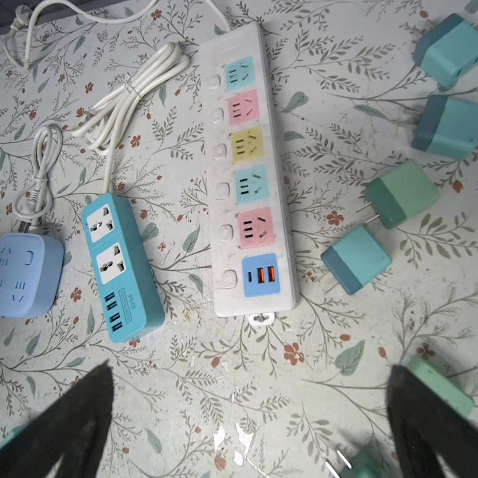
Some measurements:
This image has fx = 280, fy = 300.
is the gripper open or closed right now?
open, fingers wide apart
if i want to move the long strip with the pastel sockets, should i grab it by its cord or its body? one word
body
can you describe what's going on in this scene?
several power strips and plug-in blocks are spread out on a pale surface with a leafy floral print. the strips and their white cords are in the middle and on the left, while small teal and green plug blocks sit on the right. two dark, blurry gripper fingers poke in at the bottom.
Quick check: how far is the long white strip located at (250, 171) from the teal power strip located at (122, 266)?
Roughly 6.8 inches
